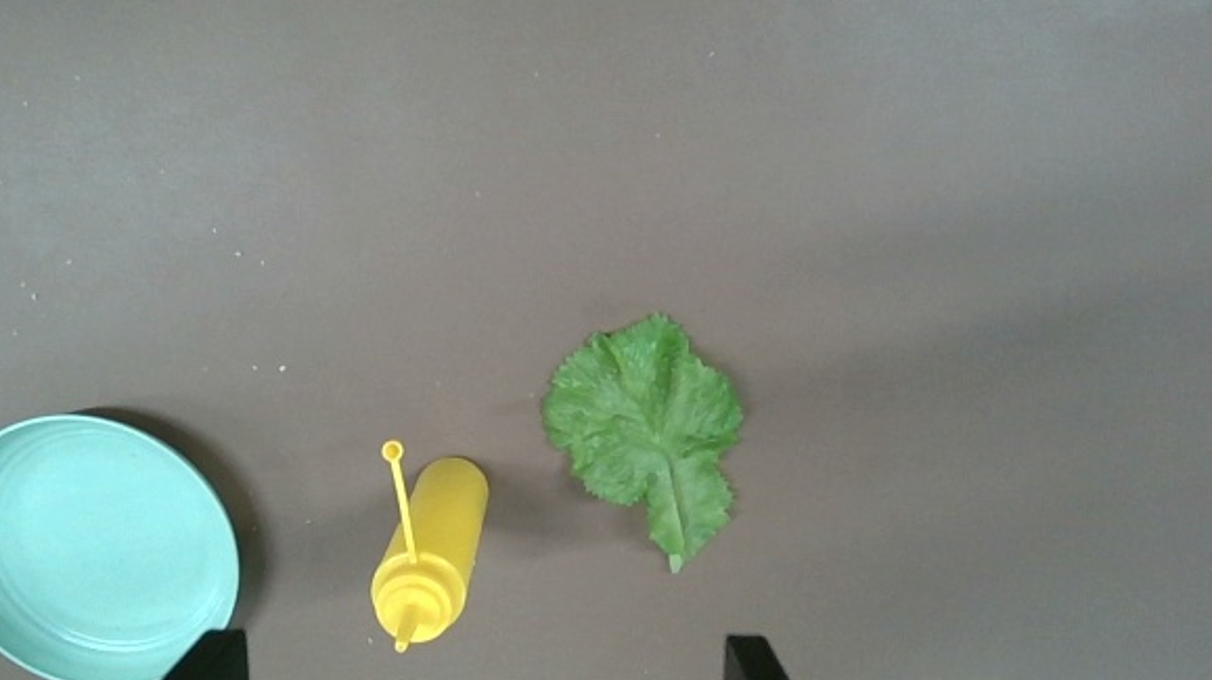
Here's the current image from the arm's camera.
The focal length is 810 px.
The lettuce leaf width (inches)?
5.8 inches.
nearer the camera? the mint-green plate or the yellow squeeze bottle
The yellow squeeze bottle.
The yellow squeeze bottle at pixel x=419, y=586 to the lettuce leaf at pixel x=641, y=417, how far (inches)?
7.4 inches.
